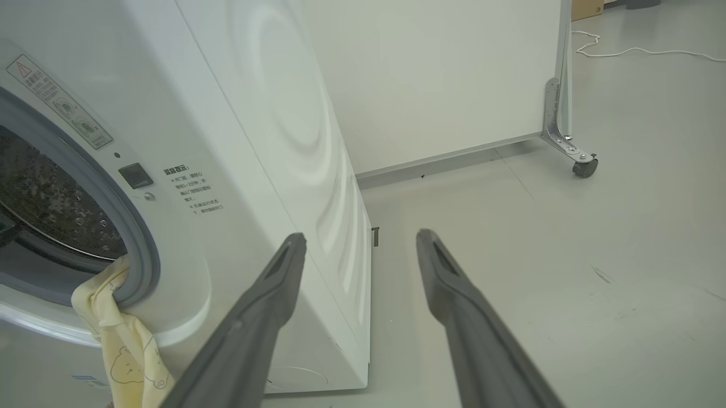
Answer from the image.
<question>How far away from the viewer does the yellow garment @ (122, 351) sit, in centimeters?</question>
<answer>About 37.5 centimeters</answer>
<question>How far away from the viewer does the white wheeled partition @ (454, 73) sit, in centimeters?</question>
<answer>About 75.5 centimeters</answer>
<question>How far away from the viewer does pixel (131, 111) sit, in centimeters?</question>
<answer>About 19.3 centimeters</answer>
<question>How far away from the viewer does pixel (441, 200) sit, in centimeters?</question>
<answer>About 83.6 centimeters</answer>
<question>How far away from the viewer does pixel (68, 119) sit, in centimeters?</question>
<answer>About 21.6 centimeters</answer>
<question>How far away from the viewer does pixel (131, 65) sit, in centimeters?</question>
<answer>About 17.6 centimeters</answer>
